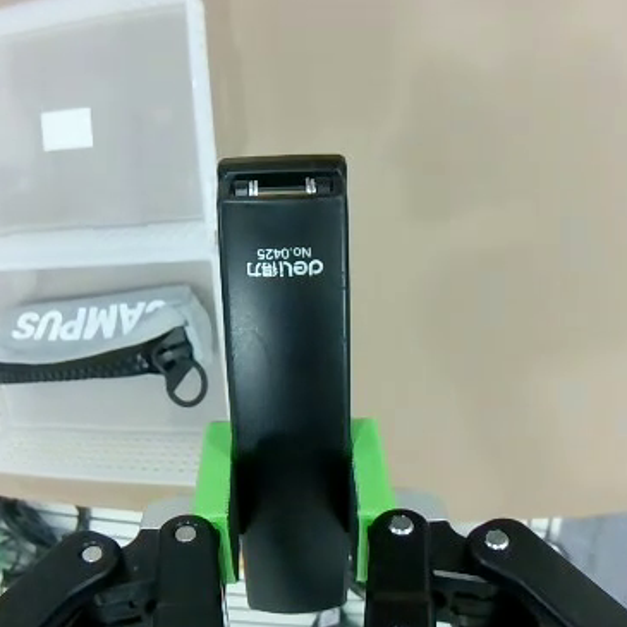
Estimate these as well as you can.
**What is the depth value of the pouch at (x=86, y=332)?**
It's roughly 21.1 inches from the lens.

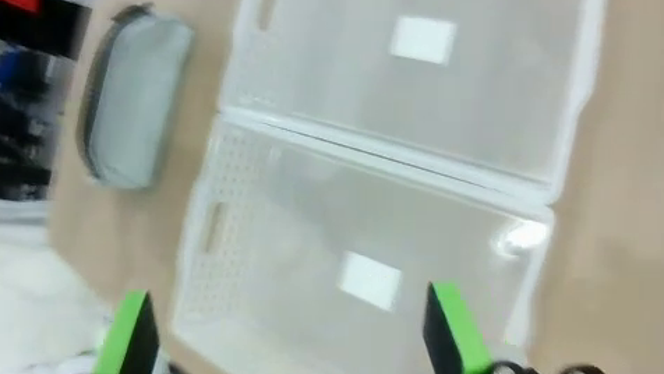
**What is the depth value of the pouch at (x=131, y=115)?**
It's roughly 23.0 inches from the lens.

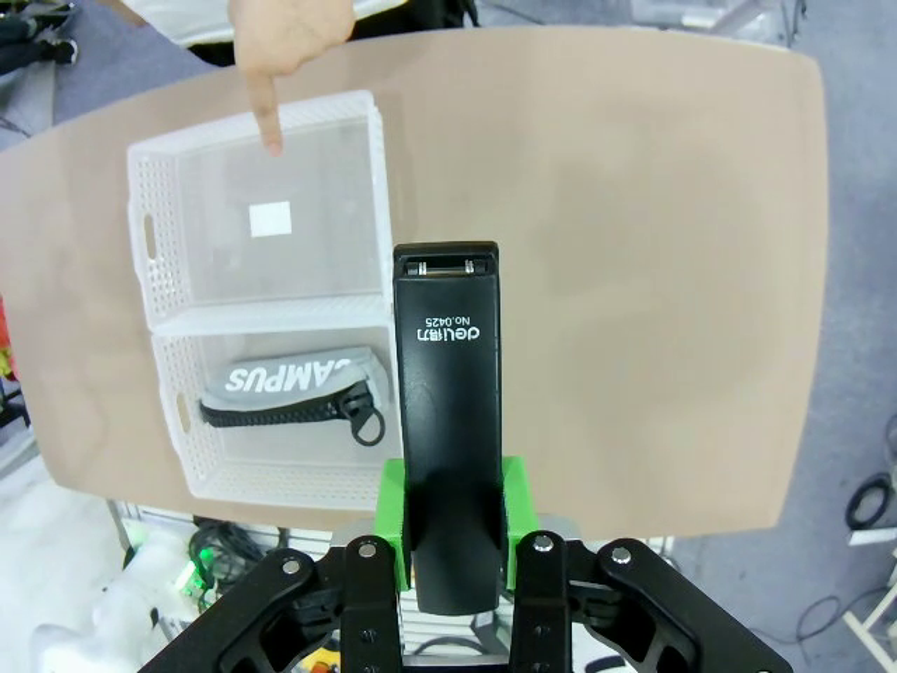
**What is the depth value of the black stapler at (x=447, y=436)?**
It's roughly 4.9 inches from the lens.

